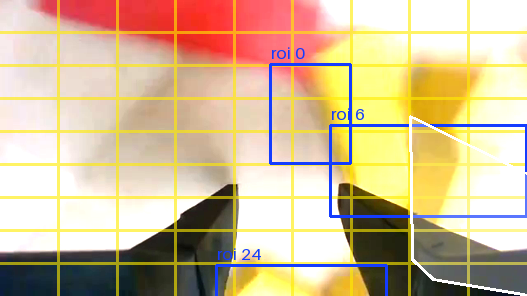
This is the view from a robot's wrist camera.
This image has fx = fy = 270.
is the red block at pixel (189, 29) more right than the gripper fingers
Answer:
no
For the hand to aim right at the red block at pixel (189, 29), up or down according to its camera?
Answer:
To aim directly at the red block at pixel (189, 29), the end effector must shift, in its own camera frame, up.
